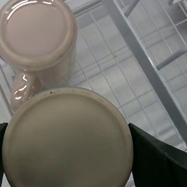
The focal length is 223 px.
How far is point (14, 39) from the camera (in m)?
0.213
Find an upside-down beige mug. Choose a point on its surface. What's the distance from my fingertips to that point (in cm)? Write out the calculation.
Where the fingertips would meet: pixel (66, 125), depth: about 14.9 cm
Upside-down beige mug: pixel (67, 152), depth: about 12.5 cm
Forward = object depth - fingertip depth = 12.5 - 14.9 = -2.4 cm
Right of the fingertips: about 0.1 cm
Down from the fingertips: about 1.2 cm
Distance = sqrt(forward^2 + right^2 + down^2) = sqrt((-2.4)^2 + 0.1^2 + 1.2^2) = 2.7 cm
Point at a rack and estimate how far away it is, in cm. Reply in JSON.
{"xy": [132, 44], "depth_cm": 13.5}
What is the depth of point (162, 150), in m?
0.096
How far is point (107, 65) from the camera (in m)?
0.373
